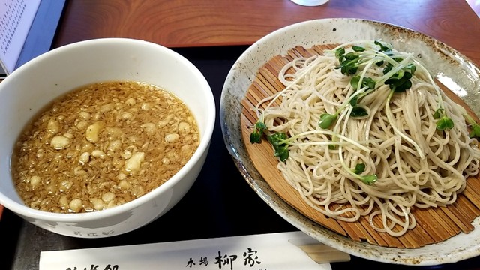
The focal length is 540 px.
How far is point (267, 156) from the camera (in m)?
0.392
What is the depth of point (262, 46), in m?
0.450
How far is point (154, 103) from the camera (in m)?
0.382
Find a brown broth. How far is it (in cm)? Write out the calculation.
Position in the image: (103, 147)
Opposite edges: (13, 177), (193, 115)
Size in pixels = sqrt((193 - 13)^2 + (177 - 115)^2) = 190 px
Real size ≈ 12.3 cm
Depth = focal length * real size / size in pixels = 540 * 12.3 / 190 = 35.0 cm
